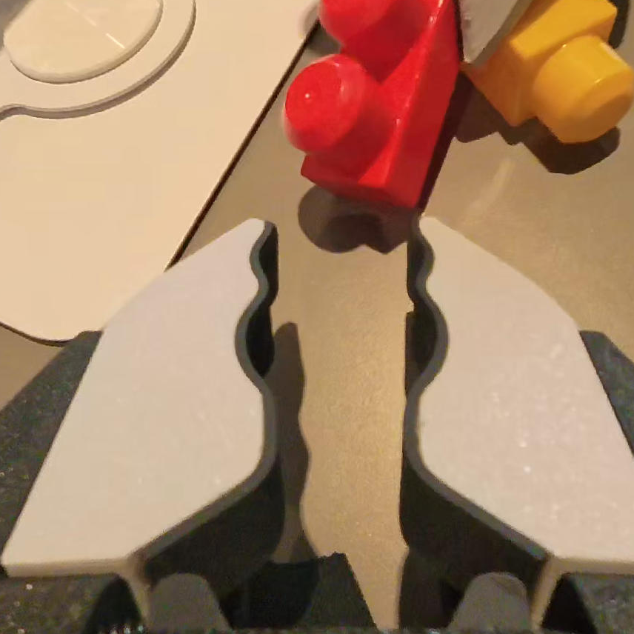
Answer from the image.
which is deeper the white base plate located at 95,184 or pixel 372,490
white base plate located at 95,184
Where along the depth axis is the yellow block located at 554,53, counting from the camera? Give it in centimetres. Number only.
15.9
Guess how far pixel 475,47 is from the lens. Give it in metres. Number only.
0.160
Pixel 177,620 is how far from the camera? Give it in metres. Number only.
0.059
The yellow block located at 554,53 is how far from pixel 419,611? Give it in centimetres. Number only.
14.9
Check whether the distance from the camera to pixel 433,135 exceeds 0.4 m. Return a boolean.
false
